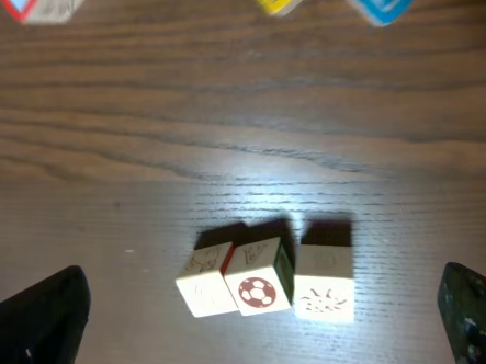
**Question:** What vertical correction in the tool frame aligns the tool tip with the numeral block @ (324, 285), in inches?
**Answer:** down: 2.5in

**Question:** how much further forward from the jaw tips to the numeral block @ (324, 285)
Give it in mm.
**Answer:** approx. 71mm

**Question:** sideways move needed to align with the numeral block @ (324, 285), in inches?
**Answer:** right: 1.4in

